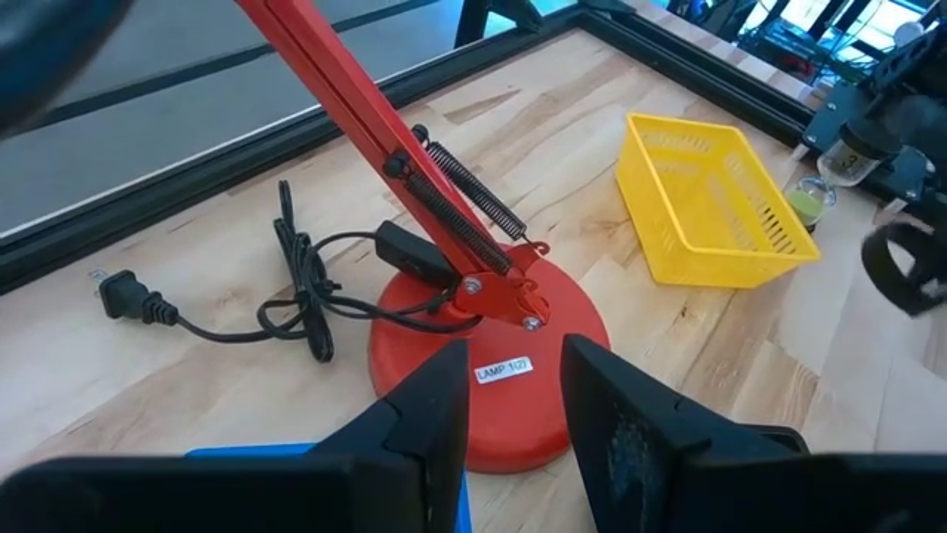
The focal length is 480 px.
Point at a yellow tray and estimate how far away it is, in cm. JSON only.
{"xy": [725, 237], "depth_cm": 41.6}
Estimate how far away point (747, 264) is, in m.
0.343
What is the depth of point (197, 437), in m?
0.241
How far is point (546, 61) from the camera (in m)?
0.550
